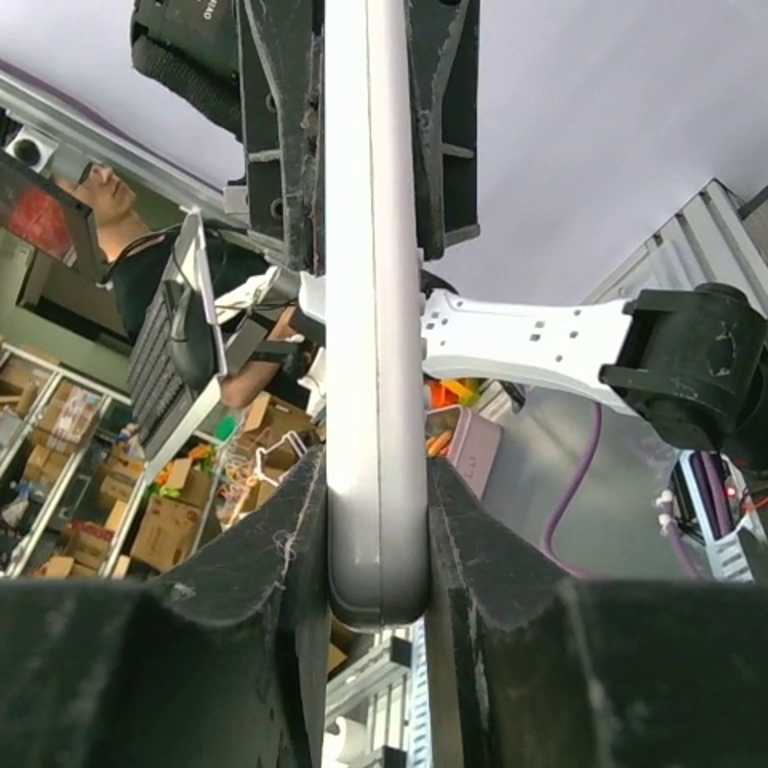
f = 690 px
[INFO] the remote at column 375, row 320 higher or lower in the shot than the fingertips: higher
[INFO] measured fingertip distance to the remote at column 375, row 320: 42 millimetres
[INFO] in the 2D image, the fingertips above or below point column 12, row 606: above
